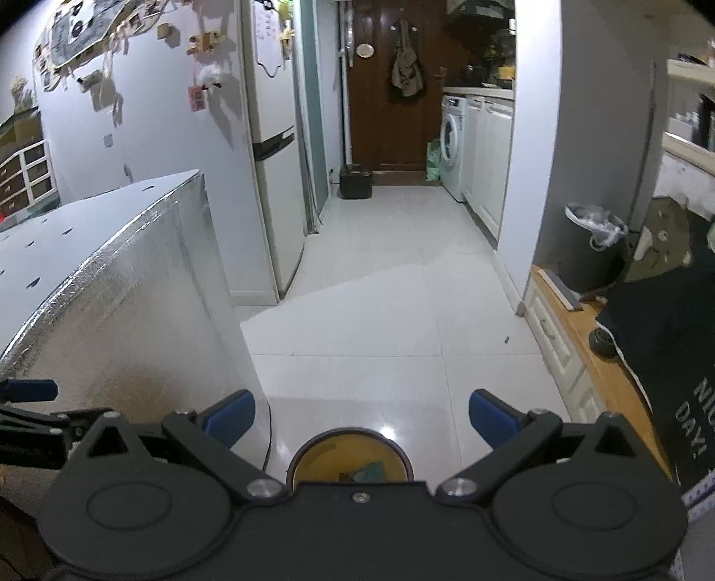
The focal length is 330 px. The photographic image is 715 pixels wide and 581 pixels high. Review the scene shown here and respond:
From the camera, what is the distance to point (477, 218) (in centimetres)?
213.5

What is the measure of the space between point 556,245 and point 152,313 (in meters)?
1.280

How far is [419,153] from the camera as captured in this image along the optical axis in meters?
2.908

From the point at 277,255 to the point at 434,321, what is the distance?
0.707 meters

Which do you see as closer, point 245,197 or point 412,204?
point 245,197

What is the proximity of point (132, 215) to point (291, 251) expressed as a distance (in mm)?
1170

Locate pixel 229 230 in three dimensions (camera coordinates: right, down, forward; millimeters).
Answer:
(-545, -321, 1233)

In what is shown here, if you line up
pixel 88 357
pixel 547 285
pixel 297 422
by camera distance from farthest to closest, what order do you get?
pixel 547 285 > pixel 297 422 > pixel 88 357

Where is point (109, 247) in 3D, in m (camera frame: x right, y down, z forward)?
(-0.327, -0.081, 0.327)

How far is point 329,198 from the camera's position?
245.6 cm

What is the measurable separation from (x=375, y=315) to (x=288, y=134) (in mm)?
920

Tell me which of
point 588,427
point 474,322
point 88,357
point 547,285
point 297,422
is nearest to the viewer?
point 588,427

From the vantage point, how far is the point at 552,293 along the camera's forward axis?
3.423 feet

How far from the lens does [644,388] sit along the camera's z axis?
63.4 centimetres

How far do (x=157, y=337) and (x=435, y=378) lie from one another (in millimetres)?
884

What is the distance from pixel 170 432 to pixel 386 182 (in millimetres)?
3005

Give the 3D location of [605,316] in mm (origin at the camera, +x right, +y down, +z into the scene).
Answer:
(719, 17, 811)

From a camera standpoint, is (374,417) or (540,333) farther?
(540,333)

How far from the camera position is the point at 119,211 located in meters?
0.429

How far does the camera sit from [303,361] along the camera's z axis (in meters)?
1.186

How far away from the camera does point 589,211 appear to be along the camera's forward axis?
94.2 cm

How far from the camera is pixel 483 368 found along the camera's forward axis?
1128 mm

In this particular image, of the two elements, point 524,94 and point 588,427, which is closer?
point 588,427
